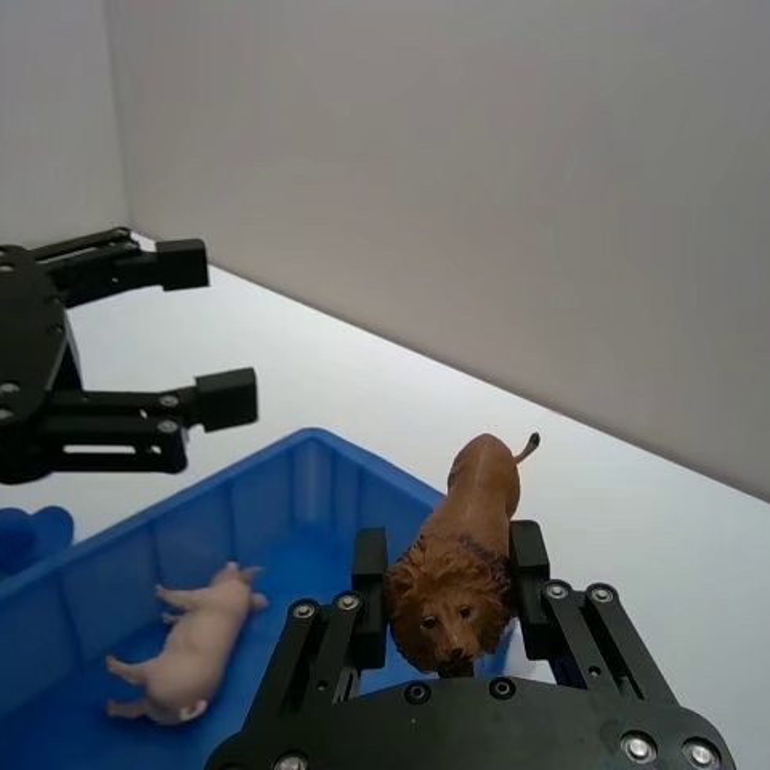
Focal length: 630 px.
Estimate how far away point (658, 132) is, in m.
0.46
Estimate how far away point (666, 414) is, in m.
0.53
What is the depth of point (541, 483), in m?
0.49
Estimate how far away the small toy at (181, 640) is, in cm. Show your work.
Real size ≈ 8.8 cm
Opposite edges: (136, 717), (227, 563)
Size in the image = √((227 - 136)² + (717 - 563)²) = 179 px
Depth = focal length · real size / size in the image = 630 · 8.8 / 179 = 31.0 cm
